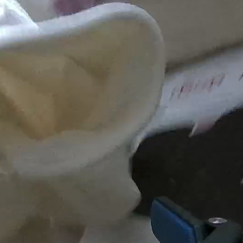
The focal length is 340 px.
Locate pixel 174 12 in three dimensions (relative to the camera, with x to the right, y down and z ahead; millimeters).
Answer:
(97, -188, 577)

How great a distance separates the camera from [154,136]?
51.4 cm

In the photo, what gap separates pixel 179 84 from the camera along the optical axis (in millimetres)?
583

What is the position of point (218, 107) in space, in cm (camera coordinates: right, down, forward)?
(14.0, -2.1, 48.3)

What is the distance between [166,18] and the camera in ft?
1.93

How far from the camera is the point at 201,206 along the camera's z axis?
368 mm

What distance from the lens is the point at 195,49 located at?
61.1 cm

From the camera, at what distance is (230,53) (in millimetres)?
568

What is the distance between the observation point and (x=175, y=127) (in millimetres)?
503

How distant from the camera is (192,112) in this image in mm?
504

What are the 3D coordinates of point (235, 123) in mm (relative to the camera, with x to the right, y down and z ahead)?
(152, 2, 439)

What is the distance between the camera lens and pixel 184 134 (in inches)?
18.91
